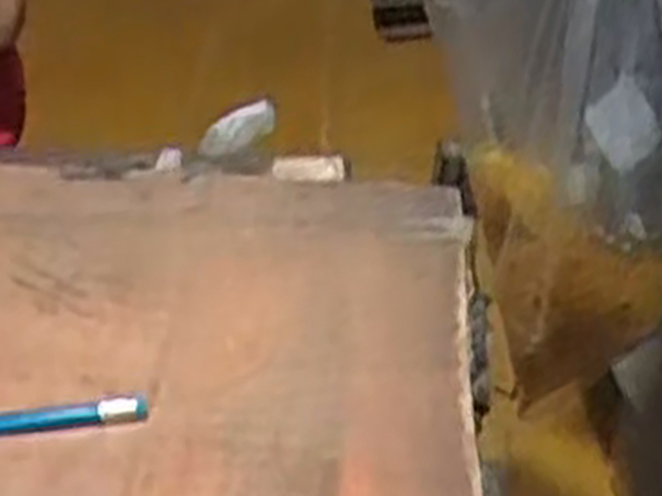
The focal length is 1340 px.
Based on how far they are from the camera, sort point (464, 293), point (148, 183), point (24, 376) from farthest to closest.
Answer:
point (148, 183) → point (464, 293) → point (24, 376)

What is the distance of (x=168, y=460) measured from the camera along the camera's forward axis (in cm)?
54.9

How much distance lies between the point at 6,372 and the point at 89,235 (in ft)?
0.409

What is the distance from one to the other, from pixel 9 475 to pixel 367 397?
157 mm

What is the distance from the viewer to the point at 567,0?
919 mm

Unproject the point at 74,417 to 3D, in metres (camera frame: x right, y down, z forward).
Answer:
(-0.106, 0.071, 0.563)

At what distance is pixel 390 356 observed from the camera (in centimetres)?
62.6

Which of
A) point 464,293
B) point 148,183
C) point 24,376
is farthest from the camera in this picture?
point 148,183

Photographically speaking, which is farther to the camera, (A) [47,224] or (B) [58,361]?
(A) [47,224]

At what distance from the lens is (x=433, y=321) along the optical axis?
64.8cm

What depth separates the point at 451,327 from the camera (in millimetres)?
646

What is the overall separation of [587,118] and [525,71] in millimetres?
63

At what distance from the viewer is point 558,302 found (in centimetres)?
98.7

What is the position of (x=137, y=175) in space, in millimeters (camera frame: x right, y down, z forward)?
(-108, -40, 761)

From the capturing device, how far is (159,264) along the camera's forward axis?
2.226ft

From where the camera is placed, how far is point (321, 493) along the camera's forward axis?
538 mm

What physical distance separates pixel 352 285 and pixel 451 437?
0.407 ft

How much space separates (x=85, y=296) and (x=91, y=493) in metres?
0.141

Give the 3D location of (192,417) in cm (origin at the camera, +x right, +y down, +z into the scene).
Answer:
(-5.9, 7.2, 57.4)

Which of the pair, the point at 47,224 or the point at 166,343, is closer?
the point at 166,343

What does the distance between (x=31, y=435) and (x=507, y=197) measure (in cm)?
54.7

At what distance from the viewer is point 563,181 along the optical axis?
997mm
